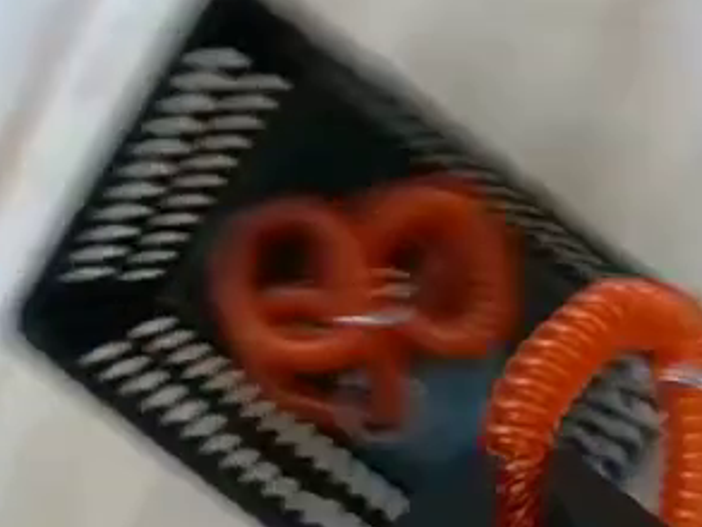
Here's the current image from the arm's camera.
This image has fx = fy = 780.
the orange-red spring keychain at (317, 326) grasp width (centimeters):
8.5
